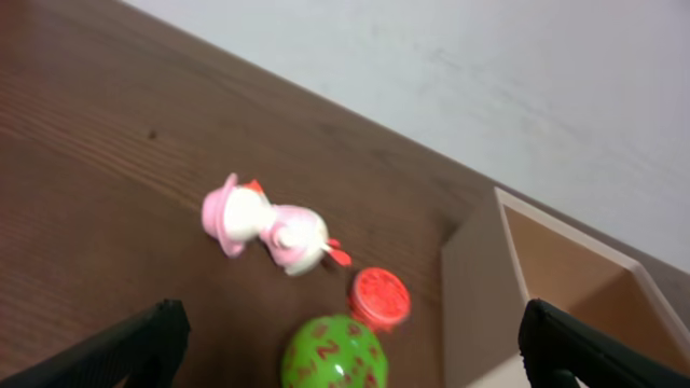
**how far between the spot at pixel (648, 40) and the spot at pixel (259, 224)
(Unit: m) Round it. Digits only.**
0.60

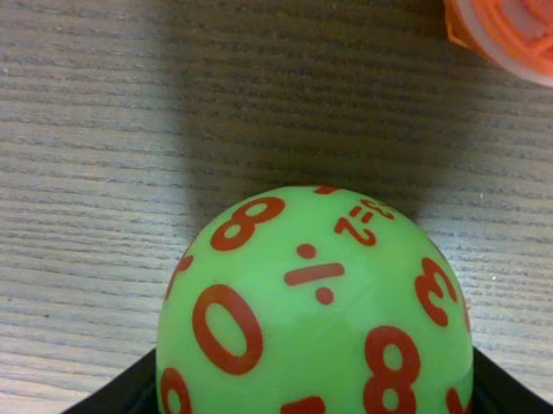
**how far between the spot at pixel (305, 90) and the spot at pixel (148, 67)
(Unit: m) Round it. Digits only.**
0.04

